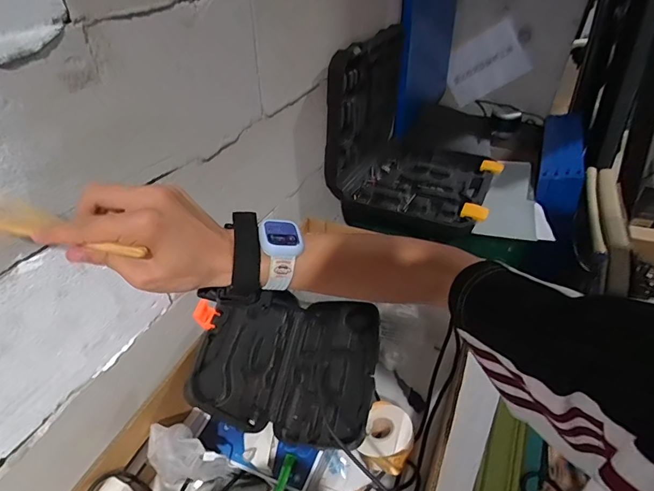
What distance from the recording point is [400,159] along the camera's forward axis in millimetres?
1309

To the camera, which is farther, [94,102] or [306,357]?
[306,357]

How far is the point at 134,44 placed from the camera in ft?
1.58

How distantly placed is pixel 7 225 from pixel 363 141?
98.0 cm

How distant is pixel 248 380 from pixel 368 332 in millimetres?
209

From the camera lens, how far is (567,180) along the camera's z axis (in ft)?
3.71

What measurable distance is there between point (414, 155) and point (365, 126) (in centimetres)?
23.2

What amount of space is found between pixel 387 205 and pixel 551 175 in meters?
0.47

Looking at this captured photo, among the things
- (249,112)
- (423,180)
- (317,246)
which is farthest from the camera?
(423,180)

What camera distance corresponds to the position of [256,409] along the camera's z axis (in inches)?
25.03

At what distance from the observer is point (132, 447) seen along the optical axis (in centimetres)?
56.1

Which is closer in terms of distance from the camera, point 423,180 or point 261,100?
point 261,100

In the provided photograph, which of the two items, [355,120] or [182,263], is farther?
[355,120]

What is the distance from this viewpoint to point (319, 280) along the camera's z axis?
0.38 m

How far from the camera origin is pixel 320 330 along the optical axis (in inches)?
28.62

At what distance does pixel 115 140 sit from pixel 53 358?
267mm

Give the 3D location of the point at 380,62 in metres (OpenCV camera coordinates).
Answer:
(0.139, -0.472, 1.078)

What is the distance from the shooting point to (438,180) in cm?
119.0

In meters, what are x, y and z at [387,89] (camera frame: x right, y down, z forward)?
(0.177, -0.452, 1.211)

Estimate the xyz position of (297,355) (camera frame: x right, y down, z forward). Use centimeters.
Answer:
(-5.0, 18.8, 71.2)

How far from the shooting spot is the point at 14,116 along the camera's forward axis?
1.275ft

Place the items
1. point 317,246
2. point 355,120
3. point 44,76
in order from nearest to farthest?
point 317,246, point 44,76, point 355,120

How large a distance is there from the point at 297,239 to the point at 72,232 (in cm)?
16.8
